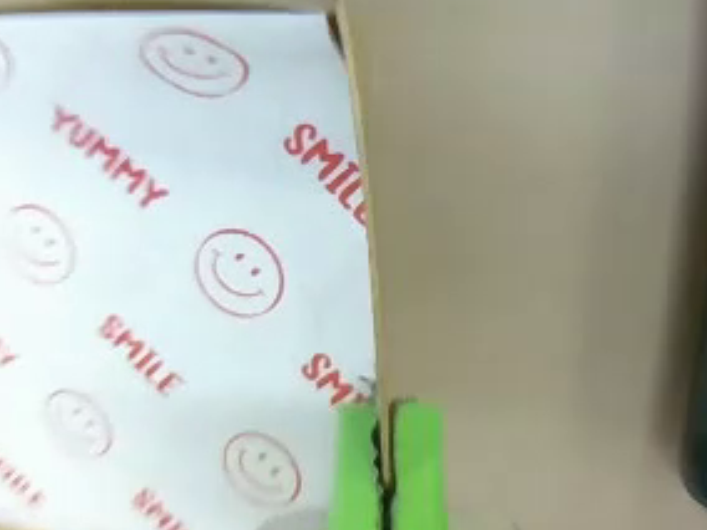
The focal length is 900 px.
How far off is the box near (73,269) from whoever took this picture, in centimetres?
15.6 centimetres
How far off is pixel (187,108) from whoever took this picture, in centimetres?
13.8 centimetres
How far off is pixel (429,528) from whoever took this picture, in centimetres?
11.6 centimetres
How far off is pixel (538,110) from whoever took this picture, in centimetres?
31.1 centimetres
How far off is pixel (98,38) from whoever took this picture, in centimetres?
13.5 centimetres
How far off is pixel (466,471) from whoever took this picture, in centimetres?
35.3 centimetres
